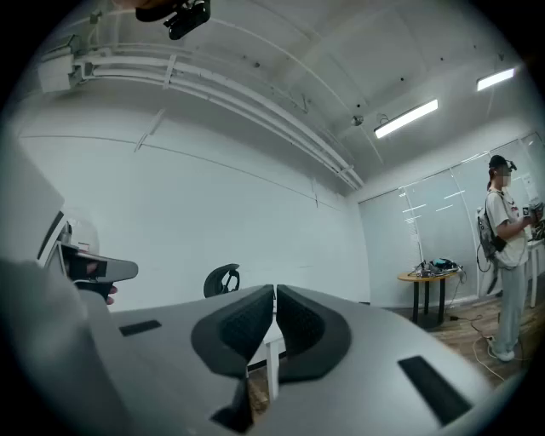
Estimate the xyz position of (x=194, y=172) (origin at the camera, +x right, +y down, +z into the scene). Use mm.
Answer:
(-788, -472, 1110)

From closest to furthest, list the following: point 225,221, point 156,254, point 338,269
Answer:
1. point 156,254
2. point 225,221
3. point 338,269

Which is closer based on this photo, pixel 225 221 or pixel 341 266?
pixel 225 221

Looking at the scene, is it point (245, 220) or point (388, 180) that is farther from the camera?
point (388, 180)

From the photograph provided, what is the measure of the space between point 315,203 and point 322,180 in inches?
31.72

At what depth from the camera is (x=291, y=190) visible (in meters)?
1.89

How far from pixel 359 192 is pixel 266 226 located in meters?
2.74

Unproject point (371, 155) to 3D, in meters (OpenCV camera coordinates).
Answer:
(2.498, -1.665, 2.633)

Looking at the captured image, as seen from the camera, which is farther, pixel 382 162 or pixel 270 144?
pixel 382 162

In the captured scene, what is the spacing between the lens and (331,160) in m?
2.07

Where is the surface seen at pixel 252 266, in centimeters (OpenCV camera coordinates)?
(-21.6, 46.3, 122.0)

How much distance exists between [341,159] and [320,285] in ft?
7.04

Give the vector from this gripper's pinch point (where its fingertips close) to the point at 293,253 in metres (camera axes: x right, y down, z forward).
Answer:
(0.246, 0.365, 1.472)

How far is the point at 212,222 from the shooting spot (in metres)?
1.11

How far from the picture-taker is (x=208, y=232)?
106.3 cm

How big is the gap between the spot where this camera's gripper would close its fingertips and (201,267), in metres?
1.09

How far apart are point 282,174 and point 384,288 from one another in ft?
10.07

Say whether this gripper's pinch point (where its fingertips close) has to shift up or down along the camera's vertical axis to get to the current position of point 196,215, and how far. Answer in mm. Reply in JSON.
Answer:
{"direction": "up", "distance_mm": 99}

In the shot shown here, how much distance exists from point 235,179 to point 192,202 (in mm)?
535

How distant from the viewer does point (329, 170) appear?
119.96 inches

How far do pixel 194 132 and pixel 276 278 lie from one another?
1.93m

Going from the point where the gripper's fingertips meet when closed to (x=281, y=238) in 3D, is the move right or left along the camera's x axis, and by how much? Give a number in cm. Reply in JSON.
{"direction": "right", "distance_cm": 9.2}

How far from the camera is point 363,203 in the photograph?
2739 mm

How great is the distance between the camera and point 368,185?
267.7cm

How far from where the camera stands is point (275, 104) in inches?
46.87

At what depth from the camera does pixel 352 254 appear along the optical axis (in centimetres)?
259.6

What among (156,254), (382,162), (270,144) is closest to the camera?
(156,254)
